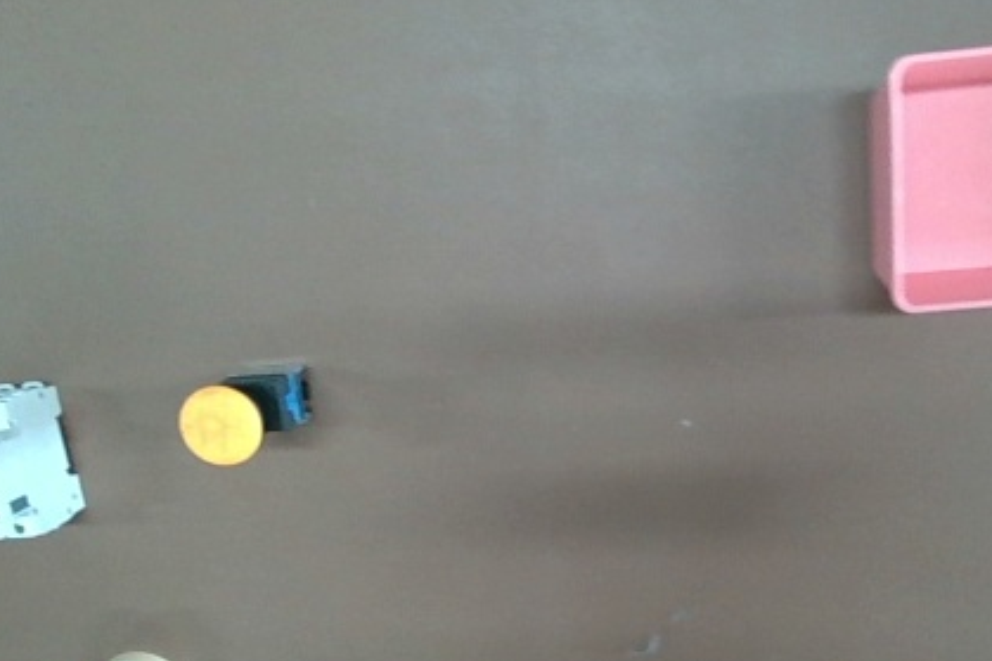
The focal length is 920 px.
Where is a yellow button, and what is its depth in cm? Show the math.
Position in the image: (221, 425)
Endpoints: (181, 426), (261, 426)
Size in the image = 261 - 181 = 80 px
Real size ≈ 3.8 cm
Depth = focal length · real size / size in the image = 920 · 3.8 / 80 = 43.7 cm
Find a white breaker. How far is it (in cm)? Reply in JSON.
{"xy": [1, 477], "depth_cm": 46.9}
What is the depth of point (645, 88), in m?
0.458
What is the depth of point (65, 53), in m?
0.466
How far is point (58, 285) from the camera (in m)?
0.499
